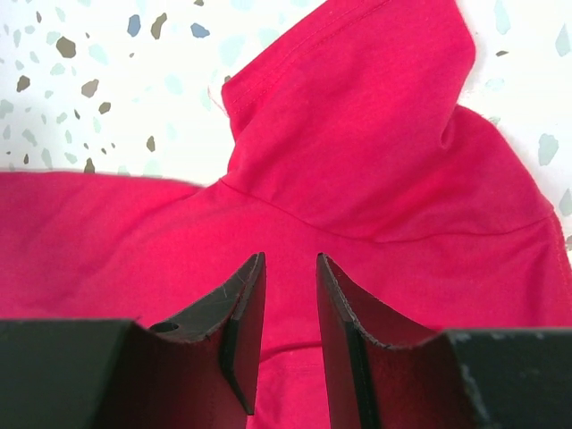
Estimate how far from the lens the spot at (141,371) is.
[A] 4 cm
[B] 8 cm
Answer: A
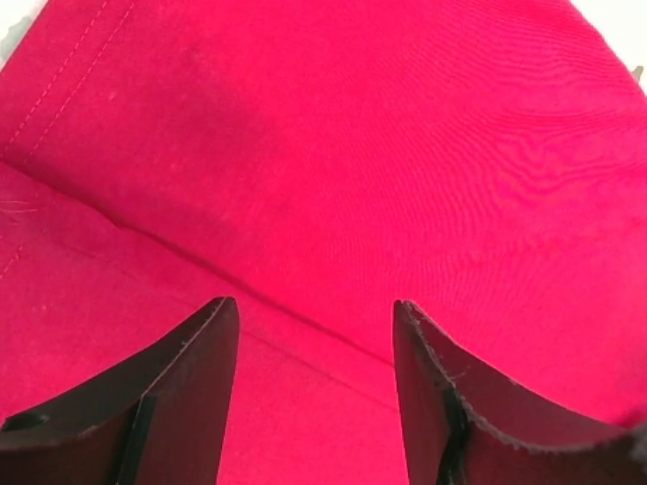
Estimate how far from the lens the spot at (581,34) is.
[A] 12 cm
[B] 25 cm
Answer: B
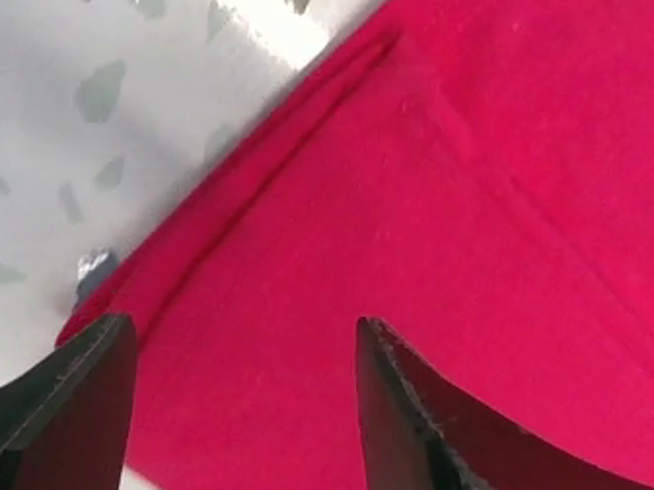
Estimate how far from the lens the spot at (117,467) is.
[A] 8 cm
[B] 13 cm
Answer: B
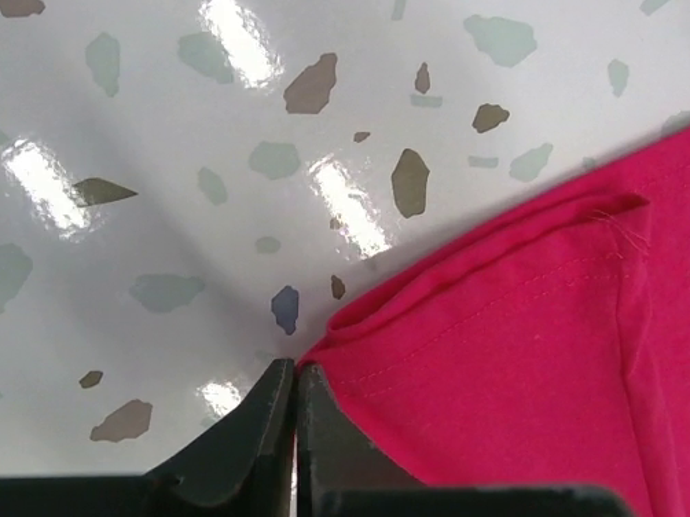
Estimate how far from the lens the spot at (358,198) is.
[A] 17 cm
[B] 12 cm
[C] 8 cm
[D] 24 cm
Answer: A
